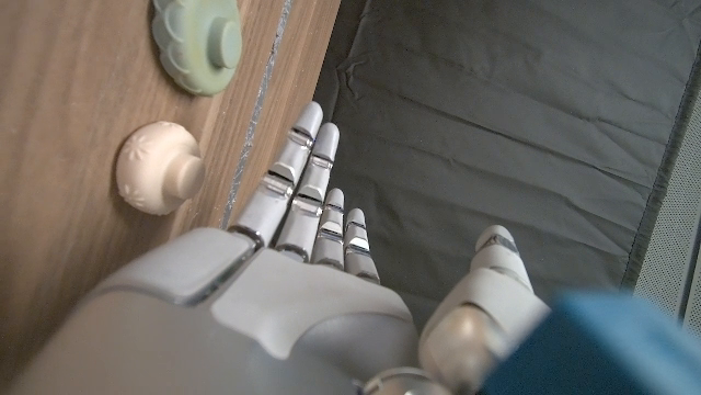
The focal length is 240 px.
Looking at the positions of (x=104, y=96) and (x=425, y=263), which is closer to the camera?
(x=104, y=96)

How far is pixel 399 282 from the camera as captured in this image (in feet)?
1.741

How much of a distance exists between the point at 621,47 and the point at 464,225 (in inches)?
20.08

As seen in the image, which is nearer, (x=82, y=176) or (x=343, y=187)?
(x=82, y=176)

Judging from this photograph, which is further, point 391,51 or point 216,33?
point 391,51

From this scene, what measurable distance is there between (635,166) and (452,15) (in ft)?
1.707

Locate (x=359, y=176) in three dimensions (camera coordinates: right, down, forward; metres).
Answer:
(0.012, -0.060, 0.530)

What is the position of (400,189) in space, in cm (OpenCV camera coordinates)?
(10.0, -3.4, 53.4)

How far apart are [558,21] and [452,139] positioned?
1.111 ft

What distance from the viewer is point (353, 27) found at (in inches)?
20.96

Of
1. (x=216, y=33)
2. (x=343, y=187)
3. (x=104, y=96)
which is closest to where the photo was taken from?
(x=104, y=96)

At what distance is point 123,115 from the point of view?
12.1cm

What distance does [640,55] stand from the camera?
0.551m

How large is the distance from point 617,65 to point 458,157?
1.339 feet

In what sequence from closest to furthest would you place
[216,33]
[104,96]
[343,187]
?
1. [104,96]
2. [216,33]
3. [343,187]

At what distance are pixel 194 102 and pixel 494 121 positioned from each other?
0.574 meters

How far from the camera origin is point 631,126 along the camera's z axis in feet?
1.817

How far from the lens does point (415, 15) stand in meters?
0.537

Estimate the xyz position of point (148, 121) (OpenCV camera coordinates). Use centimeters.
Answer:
(-11.4, -4.4, 13.6)

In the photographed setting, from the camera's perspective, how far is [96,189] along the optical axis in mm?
118

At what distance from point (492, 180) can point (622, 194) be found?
0.306 meters

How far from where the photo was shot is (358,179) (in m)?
0.529

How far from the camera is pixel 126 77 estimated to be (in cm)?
11.7
